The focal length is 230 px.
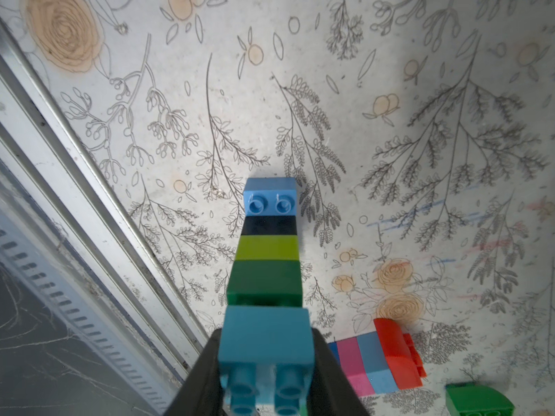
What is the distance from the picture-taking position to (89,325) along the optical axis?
22.5 centimetres

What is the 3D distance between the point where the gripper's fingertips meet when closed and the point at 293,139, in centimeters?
10.2

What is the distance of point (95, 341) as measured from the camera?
0.777ft

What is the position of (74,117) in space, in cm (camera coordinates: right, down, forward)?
(-12.6, -5.2, 13.8)

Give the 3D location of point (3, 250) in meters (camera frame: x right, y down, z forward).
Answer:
(-0.230, 0.033, 0.183)

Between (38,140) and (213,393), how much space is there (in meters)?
0.182

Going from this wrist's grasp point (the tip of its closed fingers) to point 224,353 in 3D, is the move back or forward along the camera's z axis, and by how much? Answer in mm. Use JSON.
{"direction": "back", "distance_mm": 24}

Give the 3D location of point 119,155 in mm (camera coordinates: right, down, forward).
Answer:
(-104, -32, 148)

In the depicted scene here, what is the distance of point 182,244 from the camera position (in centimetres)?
18.0

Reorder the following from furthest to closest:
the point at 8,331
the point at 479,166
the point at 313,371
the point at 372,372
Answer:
the point at 8,331
the point at 372,372
the point at 479,166
the point at 313,371

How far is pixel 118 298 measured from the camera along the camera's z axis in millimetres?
209

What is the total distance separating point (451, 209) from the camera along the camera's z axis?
0.162 m

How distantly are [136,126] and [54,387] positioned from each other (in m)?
0.358

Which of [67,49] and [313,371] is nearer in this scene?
[313,371]

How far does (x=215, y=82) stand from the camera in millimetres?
129

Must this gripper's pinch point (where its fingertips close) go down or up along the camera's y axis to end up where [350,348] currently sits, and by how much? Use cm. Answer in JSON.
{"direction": "down", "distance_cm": 6.9}

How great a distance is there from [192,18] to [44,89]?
99 mm

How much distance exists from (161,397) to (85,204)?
0.828ft

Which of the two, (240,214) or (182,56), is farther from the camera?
(240,214)

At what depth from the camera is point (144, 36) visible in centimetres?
11.9

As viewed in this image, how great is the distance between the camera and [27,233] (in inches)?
6.86

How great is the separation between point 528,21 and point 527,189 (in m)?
0.090

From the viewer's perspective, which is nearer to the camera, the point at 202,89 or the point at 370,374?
the point at 202,89

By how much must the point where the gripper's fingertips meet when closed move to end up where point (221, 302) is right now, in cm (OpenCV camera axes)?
(-4.7, 2.9, 11.3)

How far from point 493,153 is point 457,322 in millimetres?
143

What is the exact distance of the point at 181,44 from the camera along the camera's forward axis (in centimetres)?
12.1

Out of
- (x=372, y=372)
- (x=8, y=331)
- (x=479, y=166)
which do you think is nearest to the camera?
(x=479, y=166)
